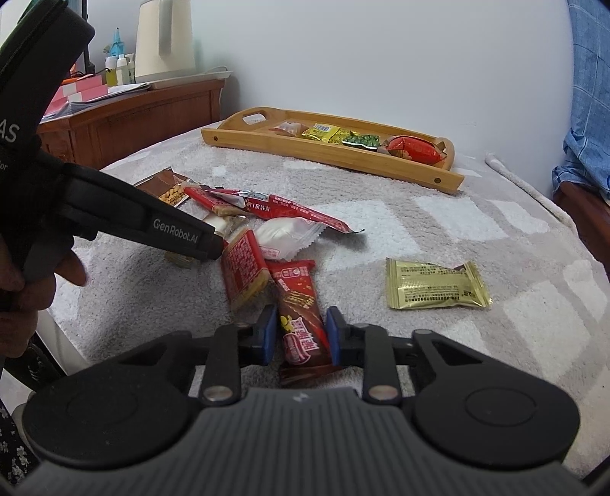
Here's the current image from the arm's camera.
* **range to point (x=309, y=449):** 4 centimetres.
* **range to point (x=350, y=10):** 53 centimetres.
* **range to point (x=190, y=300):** 18 centimetres.
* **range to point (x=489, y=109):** 53 centimetres.
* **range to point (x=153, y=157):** 41 centimetres.
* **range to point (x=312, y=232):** 20 centimetres.
